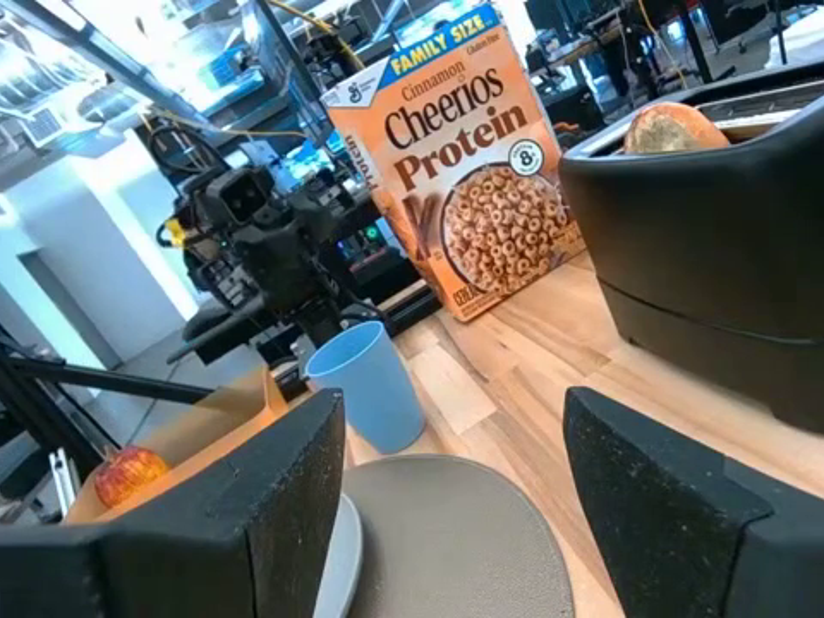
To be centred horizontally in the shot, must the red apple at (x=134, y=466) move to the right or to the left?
Right
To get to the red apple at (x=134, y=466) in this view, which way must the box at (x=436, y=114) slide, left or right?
Left
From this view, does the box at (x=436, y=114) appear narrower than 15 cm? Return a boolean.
False
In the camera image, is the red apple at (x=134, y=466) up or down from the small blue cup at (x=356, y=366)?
Down
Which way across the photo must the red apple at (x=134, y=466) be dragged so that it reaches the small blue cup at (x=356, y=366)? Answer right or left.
Right
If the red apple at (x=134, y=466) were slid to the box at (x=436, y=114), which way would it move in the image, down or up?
Up
